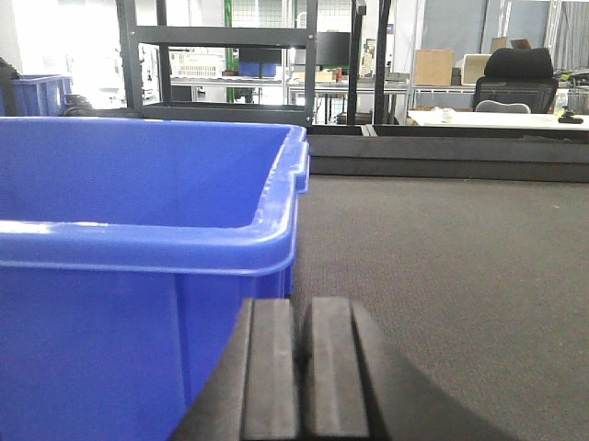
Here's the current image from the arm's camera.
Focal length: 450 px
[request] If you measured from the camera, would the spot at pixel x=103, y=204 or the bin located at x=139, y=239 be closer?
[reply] bin located at x=139, y=239
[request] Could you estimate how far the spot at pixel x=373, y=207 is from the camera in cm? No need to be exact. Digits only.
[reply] 79
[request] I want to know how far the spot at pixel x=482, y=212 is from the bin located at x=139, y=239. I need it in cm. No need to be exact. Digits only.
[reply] 69
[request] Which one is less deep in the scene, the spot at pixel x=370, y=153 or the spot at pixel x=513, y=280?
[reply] spot at pixel x=513, y=280
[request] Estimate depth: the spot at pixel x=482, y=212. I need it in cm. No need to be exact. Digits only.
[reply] 76
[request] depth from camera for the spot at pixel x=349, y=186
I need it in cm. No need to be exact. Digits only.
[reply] 92
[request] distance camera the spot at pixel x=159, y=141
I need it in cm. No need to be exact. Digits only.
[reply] 52
